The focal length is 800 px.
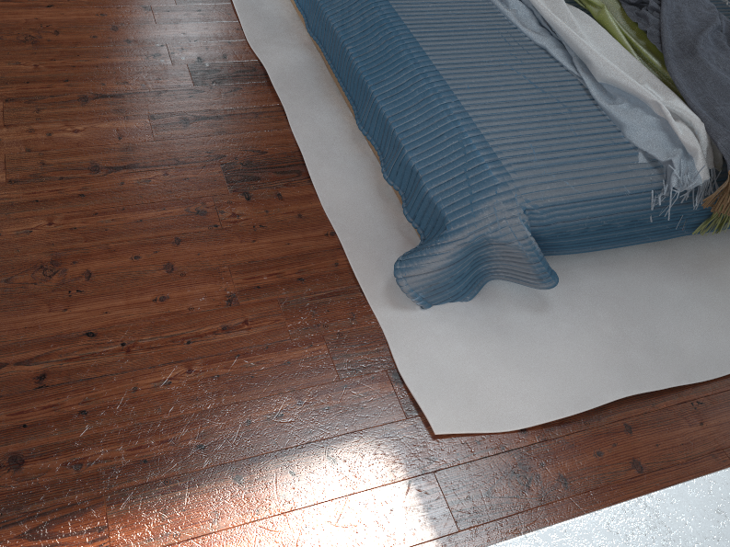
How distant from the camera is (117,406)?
1.82m

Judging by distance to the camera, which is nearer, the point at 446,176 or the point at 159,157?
the point at 446,176

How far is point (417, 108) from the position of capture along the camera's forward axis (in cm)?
232

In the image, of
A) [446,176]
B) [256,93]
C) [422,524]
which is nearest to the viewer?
[422,524]

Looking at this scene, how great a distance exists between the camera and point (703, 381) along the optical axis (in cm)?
213

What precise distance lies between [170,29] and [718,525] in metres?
2.52

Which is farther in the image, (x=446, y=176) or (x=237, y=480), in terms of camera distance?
(x=446, y=176)

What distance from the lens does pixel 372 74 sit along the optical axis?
8.07 ft

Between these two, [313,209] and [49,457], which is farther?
[313,209]

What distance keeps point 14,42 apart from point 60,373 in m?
1.36

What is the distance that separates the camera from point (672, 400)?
6.85ft

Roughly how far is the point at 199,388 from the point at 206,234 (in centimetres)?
48

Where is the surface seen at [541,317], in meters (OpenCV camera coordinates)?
(0.47, 0.11, 2.17)

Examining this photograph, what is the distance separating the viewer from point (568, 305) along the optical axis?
2.21 meters

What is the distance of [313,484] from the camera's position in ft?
5.83

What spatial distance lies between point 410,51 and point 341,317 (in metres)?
0.91

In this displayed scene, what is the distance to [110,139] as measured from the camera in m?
2.39

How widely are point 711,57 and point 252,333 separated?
165 centimetres

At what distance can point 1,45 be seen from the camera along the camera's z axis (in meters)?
2.61

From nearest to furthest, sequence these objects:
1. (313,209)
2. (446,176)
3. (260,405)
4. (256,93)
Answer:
(260,405)
(446,176)
(313,209)
(256,93)

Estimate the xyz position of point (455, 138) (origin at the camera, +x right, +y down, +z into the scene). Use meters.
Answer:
(0.25, -0.38, 2.21)

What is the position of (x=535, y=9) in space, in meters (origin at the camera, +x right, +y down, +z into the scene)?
(0.60, -0.92, 2.69)

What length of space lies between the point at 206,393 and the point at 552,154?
3.61ft
